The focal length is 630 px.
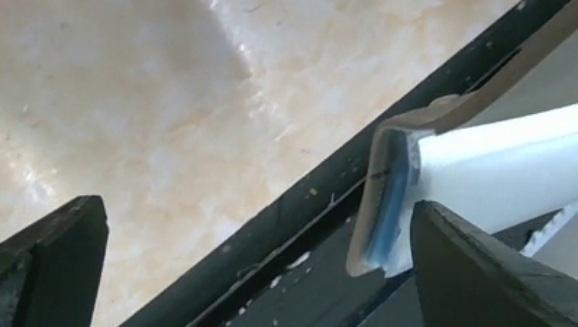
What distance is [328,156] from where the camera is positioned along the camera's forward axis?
34.5 cm

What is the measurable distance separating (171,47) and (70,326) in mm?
184

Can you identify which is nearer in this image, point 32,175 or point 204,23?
point 32,175

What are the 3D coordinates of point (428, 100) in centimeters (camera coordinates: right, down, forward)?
(8.2, -3.8, 37.4)

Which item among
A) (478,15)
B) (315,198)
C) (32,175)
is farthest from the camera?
(478,15)

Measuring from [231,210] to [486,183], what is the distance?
0.188 meters

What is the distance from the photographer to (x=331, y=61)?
1.083ft

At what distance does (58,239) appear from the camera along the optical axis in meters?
0.113

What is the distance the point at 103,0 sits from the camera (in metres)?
0.263

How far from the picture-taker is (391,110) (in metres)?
0.360

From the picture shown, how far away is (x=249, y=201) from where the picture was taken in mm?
327

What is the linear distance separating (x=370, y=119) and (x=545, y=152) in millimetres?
207

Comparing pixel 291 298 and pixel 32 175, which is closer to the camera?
pixel 32 175

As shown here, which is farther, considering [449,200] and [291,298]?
[291,298]

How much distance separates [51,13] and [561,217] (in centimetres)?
36.9

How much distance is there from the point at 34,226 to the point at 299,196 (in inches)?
9.10

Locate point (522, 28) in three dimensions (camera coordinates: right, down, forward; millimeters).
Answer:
(147, -86, 400)

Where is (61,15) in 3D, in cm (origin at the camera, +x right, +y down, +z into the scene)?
(-9.6, -6.3, 25.6)

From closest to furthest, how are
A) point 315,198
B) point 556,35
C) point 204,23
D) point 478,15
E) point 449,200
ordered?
1. point 556,35
2. point 449,200
3. point 204,23
4. point 315,198
5. point 478,15

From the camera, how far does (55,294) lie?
112mm

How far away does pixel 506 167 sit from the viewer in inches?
5.84

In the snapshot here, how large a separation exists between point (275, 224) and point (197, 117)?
0.258 feet

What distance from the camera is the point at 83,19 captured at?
26.1 cm
